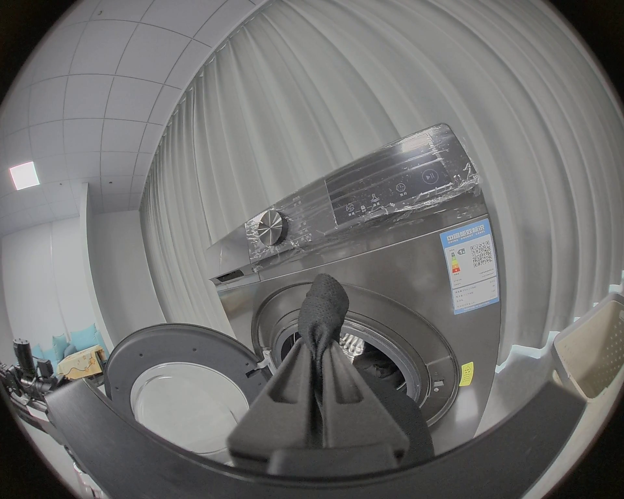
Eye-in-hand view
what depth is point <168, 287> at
199 centimetres

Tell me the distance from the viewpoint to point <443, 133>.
15 centimetres

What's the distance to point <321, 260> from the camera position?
25 centimetres

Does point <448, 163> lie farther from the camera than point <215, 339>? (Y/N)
N

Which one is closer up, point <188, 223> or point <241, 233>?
point <241, 233>

